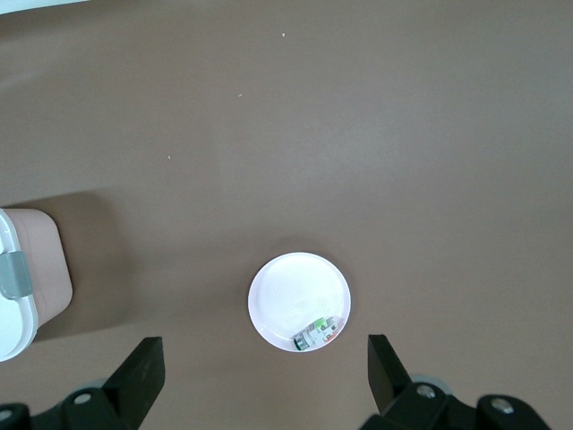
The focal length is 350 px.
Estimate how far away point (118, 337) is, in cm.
64.6
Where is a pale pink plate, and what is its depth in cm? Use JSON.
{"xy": [286, 300], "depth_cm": 63.2}
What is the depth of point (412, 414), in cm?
9.4
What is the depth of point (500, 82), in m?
0.604
